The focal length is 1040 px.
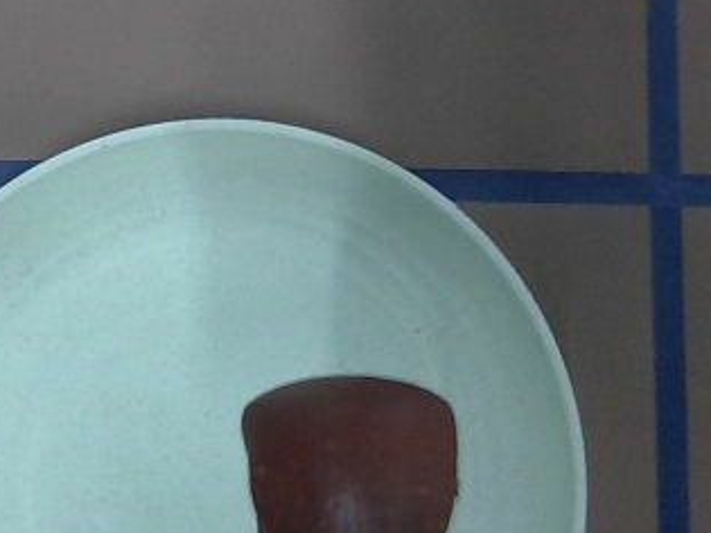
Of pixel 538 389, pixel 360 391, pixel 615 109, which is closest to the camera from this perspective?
pixel 360 391

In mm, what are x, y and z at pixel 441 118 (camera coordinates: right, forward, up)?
(26, 317, 45)

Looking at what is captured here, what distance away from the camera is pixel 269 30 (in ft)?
1.01

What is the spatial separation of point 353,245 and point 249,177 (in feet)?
0.12

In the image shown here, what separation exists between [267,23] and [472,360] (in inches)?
4.59

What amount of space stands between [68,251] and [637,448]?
0.18m

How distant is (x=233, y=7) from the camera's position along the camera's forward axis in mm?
308

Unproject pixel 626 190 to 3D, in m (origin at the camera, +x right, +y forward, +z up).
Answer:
(0.082, 0.326, 0.023)

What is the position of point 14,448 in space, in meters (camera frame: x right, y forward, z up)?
(-0.096, 0.292, -0.051)

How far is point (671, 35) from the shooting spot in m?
0.33

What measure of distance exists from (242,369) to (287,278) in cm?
2.9

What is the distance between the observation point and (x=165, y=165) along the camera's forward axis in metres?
0.29

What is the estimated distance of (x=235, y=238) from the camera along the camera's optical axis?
0.994 ft

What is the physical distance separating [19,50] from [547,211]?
0.542ft

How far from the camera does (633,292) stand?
0.33m

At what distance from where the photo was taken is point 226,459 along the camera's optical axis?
30.2 cm

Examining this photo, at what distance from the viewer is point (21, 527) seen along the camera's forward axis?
0.959 ft

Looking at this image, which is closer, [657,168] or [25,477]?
[25,477]

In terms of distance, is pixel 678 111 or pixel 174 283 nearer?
pixel 174 283

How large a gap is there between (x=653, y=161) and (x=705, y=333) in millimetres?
54

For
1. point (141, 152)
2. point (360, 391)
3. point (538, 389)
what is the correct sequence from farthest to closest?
point (538, 389)
point (141, 152)
point (360, 391)

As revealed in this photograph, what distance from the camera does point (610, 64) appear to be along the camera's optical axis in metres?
0.33

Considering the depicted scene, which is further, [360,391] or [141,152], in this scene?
[141,152]
